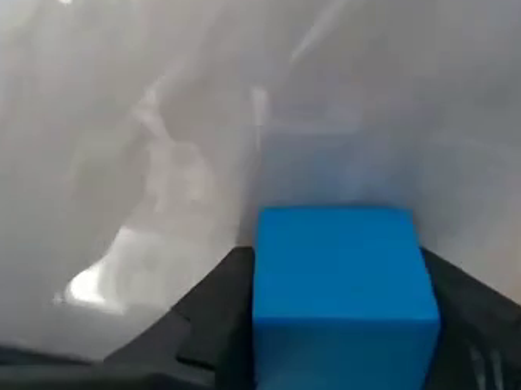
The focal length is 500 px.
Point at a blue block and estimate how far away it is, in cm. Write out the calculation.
Pixel: (345, 313)
Endpoints: (252, 313), (438, 313)
Size in pixels = 438 − 252 = 186 px
Physical size ≈ 2.9 cm
Distance from the camera = focal length × physical size ÷ size in pixels = 500 × 2.9 ÷ 186 = 7.8 cm
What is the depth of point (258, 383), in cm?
8.5
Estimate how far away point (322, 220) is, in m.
0.098
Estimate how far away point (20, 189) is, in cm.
10.3
